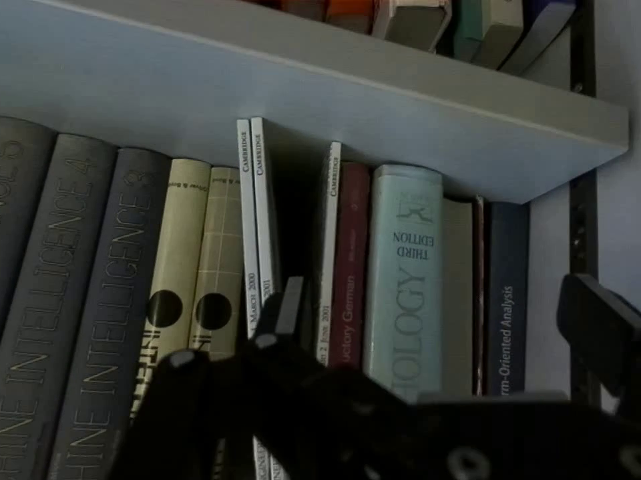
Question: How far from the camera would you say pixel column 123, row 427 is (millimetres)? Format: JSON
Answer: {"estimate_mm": 278}

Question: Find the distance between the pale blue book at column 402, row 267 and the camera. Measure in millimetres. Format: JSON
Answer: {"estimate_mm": 253}

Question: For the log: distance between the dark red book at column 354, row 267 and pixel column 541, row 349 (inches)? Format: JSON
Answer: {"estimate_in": 4.9}

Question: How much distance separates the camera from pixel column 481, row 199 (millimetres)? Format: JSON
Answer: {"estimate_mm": 296}

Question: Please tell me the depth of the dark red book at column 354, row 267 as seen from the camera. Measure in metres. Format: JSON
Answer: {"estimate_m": 0.263}

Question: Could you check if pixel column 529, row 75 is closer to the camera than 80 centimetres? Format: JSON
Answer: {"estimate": true}

